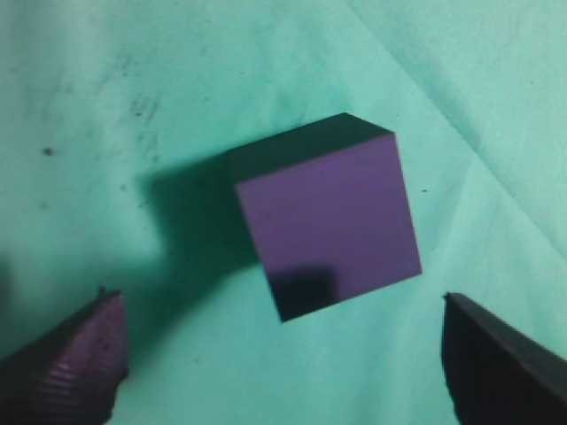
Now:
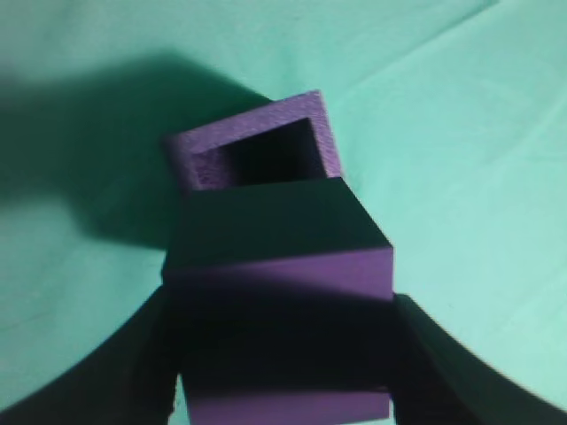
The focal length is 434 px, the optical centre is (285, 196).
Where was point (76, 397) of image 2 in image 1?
on the gripper
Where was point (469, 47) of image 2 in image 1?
out of view
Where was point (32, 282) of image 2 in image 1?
out of view
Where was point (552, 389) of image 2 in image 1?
out of view
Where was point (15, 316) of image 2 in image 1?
out of view
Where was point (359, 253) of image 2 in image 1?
moved
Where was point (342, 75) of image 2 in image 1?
out of view
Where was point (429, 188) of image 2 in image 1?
out of view
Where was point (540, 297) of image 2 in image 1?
out of view
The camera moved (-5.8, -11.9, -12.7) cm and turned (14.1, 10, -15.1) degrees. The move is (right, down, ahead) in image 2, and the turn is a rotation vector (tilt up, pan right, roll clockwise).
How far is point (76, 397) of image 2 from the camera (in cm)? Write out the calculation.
In image 1: it moves with the camera, so can't triangulate
Depth by eye: about 7.3 cm
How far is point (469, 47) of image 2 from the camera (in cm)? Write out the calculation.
In image 1: out of view, so can't triangulate
Depth by eye: about 33.6 cm
